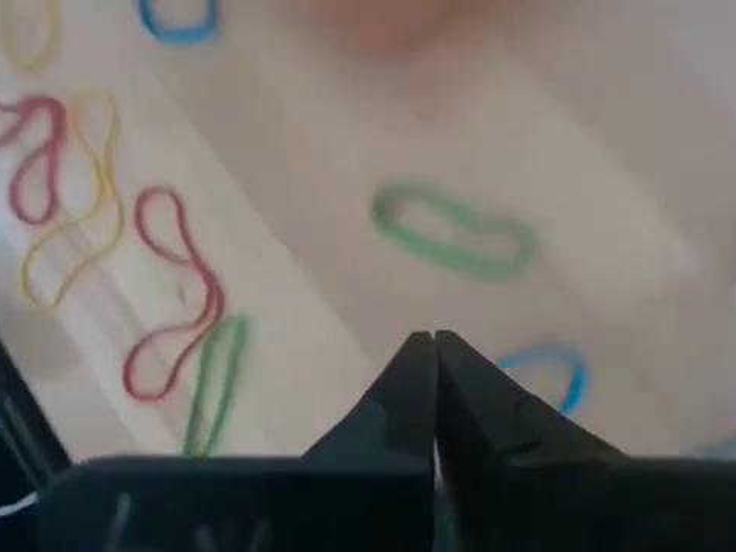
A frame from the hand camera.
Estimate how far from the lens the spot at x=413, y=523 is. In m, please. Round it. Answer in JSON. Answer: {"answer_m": 0.04}
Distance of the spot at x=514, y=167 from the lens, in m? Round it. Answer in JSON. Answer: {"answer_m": 0.22}
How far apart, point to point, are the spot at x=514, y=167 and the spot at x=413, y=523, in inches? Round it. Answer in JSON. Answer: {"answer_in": 8}
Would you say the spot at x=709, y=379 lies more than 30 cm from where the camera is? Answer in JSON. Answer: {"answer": false}
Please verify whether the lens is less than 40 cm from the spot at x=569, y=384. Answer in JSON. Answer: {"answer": true}
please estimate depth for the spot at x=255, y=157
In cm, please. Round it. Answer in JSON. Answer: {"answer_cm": 26}
